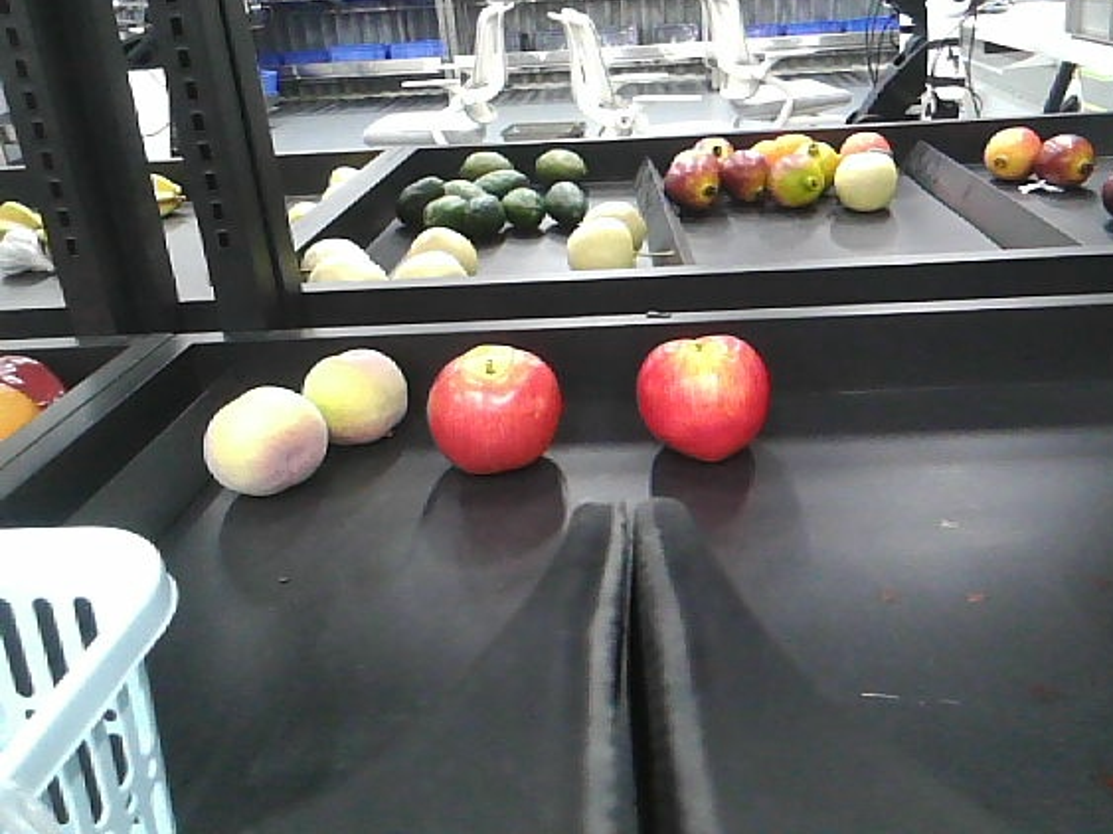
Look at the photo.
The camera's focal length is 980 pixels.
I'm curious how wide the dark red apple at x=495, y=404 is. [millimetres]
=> 97 mm.
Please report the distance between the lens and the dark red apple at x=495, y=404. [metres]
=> 0.688 m.
